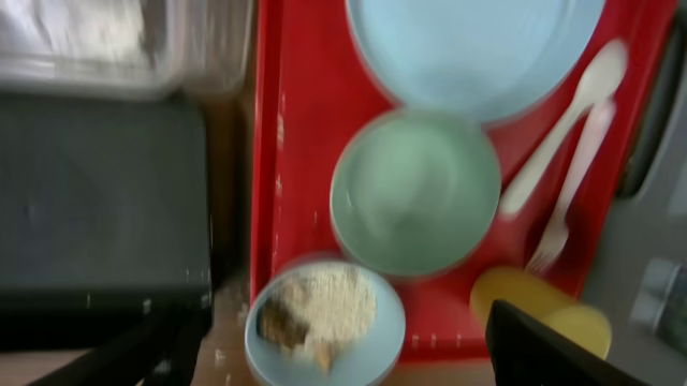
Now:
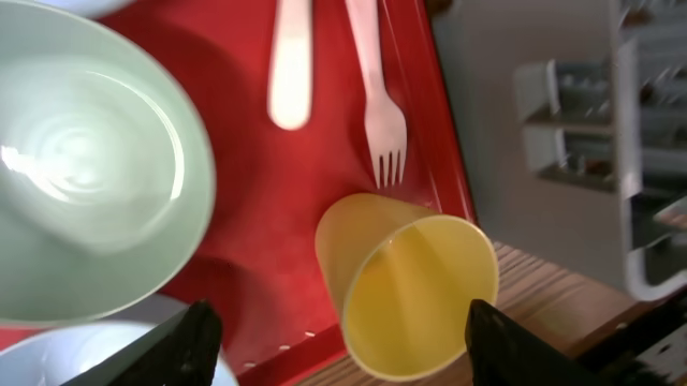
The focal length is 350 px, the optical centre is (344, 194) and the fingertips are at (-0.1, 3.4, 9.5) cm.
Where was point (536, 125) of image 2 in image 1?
[650, 295]
